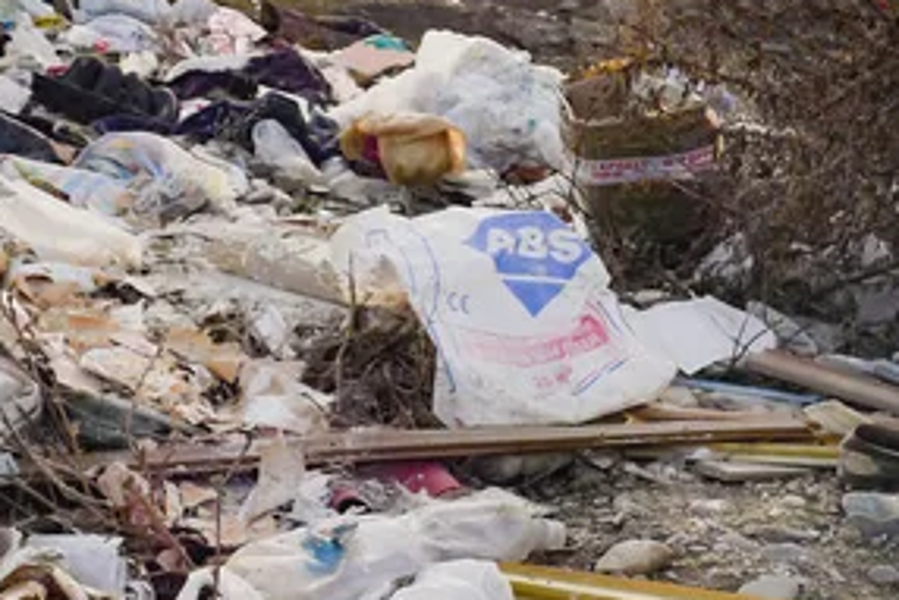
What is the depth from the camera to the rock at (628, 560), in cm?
313.3
